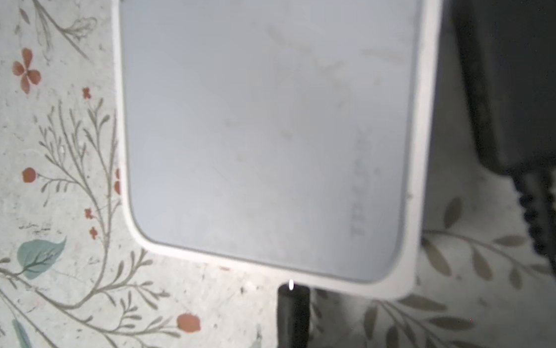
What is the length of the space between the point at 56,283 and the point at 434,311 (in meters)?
0.14

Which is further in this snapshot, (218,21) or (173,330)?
(173,330)

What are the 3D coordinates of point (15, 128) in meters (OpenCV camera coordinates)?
(-0.100, -0.016, 0.133)

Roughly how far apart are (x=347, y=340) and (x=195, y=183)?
0.183 feet

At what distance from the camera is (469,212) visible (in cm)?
7.3

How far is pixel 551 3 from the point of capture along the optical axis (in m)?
0.04

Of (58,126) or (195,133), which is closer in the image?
(195,133)

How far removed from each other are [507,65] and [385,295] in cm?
4.1

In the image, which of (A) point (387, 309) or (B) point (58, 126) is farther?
(B) point (58, 126)

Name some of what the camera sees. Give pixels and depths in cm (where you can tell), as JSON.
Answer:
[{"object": "flat white plastic switch", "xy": [271, 92]}, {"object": "thin black barrel plug", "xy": [292, 315], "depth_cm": 8.0}]

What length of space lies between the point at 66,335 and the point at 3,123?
0.08 metres

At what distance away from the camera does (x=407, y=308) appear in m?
0.08

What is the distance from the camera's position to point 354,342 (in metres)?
0.09

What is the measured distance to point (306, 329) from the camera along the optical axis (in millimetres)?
83

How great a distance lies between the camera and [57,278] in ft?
0.44

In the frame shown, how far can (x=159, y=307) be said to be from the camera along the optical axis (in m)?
0.11

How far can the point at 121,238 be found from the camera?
11.7 cm

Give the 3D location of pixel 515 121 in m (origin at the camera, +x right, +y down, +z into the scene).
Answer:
(0.035, -0.007, 0.048)
